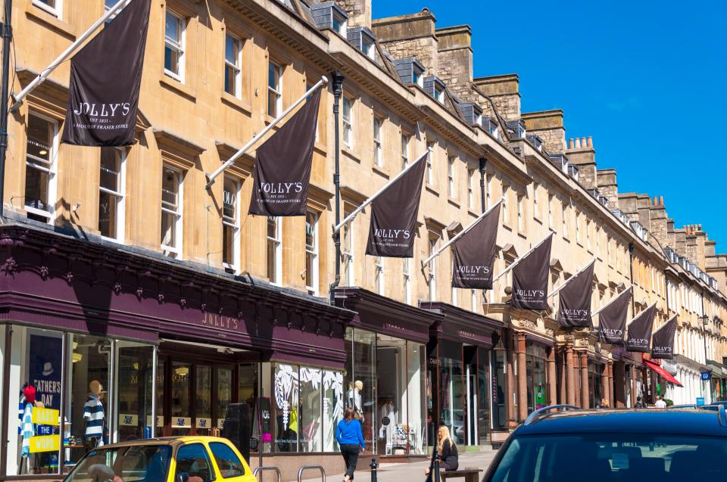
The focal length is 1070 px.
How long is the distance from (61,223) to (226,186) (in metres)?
5.93

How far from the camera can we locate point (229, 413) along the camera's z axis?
1914 cm

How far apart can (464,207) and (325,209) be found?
11.8 metres

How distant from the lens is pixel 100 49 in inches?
687

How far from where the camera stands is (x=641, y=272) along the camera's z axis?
232 feet

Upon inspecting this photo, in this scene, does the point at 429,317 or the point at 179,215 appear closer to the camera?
the point at 179,215

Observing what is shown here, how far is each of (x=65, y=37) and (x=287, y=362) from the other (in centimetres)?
992

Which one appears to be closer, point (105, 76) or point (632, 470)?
point (632, 470)

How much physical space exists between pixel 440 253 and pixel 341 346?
8293 mm

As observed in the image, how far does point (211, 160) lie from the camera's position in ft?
77.2

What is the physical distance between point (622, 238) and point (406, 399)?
121 ft

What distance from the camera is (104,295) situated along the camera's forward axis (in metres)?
19.2

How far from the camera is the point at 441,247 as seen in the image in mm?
33125

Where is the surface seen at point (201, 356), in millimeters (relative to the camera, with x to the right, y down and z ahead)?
(-3624, 2568, 23844)

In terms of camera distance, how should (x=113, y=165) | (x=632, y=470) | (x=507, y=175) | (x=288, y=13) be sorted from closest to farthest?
1. (x=632, y=470)
2. (x=113, y=165)
3. (x=288, y=13)
4. (x=507, y=175)

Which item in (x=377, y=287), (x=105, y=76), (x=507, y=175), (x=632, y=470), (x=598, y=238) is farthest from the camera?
(x=598, y=238)

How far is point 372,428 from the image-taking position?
31062mm

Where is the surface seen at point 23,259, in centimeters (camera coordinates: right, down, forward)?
(-548, 31, 1723)

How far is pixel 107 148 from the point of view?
67.0 feet

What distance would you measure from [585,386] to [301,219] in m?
29.1

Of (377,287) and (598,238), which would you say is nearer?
(377,287)

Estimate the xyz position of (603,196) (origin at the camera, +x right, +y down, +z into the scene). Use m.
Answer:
(15.22, -2.84, 67.88)

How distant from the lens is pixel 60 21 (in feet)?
62.8
